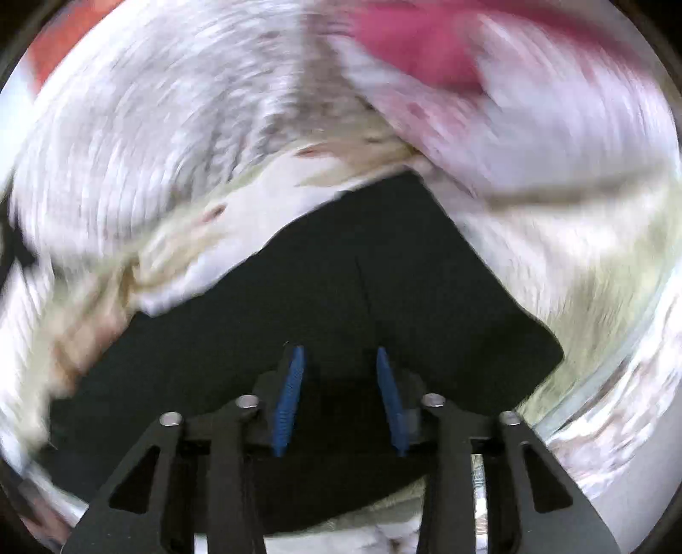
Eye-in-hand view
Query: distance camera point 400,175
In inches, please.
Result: I'd say 6.6 inches.
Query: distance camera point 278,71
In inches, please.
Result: I'd say 13.0 inches.
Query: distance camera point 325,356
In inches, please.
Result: I'd say 5.2 inches.
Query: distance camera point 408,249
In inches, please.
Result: I'd say 5.8 inches.
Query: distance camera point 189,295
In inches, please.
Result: I'd say 9.2 inches.
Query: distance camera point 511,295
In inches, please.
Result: I'd say 5.0 inches.
